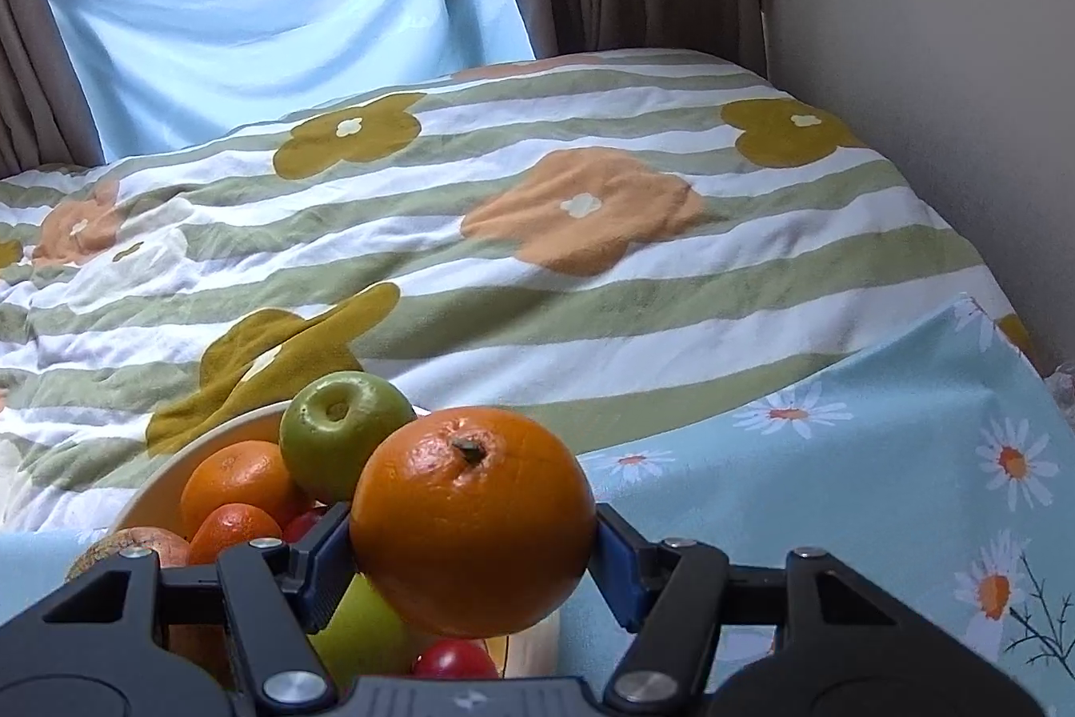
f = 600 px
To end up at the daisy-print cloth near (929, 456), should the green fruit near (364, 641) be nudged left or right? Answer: right
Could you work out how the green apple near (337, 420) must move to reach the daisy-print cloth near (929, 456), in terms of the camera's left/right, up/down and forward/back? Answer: 26.0cm right, 2.2cm down and 0.8cm forward
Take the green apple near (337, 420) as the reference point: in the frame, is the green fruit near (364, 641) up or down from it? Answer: down
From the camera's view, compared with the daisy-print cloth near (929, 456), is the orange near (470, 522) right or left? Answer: left
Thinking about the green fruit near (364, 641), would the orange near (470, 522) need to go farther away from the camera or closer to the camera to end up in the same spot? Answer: farther
